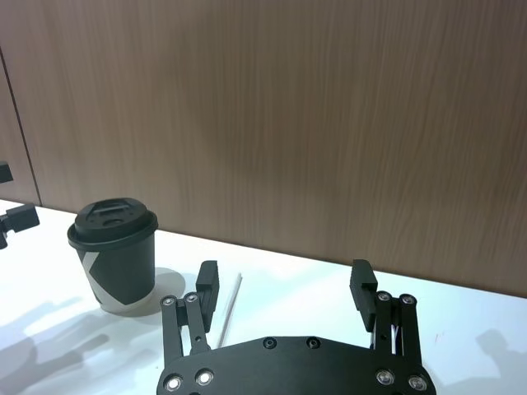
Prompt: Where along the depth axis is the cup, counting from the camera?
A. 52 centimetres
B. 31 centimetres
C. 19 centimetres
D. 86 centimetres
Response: B. 31 centimetres

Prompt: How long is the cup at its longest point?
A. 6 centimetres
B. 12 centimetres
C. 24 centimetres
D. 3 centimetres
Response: B. 12 centimetres

